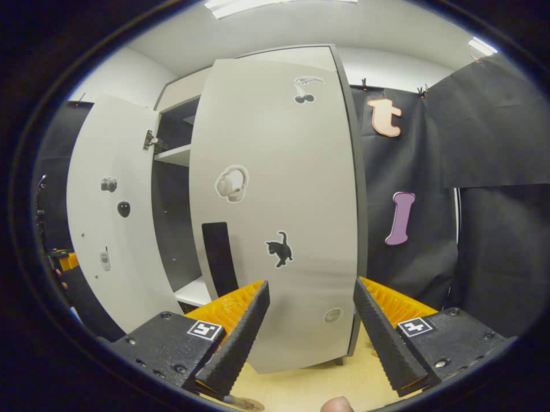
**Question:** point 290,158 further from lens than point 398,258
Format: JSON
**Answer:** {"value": false}

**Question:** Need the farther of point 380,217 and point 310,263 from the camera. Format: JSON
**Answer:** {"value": "point 380,217"}

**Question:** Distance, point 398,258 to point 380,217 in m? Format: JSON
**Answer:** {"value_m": 0.305}

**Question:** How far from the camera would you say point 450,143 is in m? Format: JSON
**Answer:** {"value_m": 0.573}

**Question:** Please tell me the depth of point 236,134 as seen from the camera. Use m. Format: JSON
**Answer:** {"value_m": 0.310}

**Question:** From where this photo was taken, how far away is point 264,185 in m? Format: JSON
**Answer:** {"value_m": 0.309}

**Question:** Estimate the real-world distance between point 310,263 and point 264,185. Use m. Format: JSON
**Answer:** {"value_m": 0.175}

